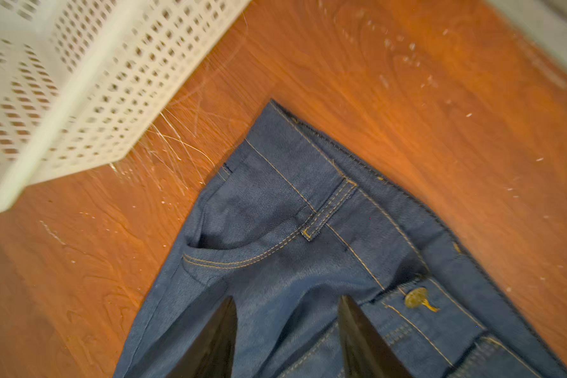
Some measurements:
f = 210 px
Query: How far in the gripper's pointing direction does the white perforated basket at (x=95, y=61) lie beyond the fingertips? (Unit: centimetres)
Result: 9.3 cm.
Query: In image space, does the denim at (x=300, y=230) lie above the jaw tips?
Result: Yes.
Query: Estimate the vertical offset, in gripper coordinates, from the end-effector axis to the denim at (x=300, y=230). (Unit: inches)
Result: Down: 1.4 in.
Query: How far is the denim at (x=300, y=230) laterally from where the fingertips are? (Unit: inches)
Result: Right: 0.4 in.
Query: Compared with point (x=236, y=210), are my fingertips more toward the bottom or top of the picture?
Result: Bottom.
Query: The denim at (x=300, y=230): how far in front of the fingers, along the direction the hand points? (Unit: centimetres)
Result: 9.6 cm.
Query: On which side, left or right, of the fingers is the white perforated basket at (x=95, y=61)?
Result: Left.
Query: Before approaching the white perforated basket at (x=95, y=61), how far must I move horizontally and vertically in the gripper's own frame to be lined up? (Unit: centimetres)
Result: Left: 12.1 cm and up: 9.3 cm.
